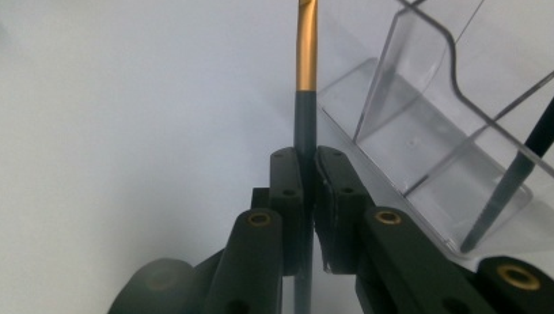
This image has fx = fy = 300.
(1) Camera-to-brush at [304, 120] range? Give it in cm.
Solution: 9cm
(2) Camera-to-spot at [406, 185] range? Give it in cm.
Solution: 16cm
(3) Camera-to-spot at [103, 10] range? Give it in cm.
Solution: 25cm
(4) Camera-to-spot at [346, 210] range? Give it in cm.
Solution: 7cm
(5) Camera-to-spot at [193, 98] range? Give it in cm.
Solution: 20cm
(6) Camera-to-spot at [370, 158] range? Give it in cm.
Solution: 17cm
